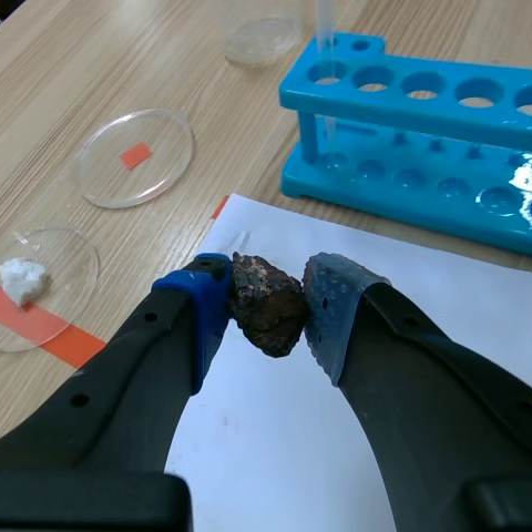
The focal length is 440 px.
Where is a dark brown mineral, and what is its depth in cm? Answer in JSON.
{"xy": [268, 305], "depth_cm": 13.0}
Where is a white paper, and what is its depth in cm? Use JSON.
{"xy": [469, 299], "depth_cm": 20.4}
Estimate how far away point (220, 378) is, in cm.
21.6
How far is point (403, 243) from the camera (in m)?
0.23
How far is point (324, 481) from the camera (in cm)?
18.2
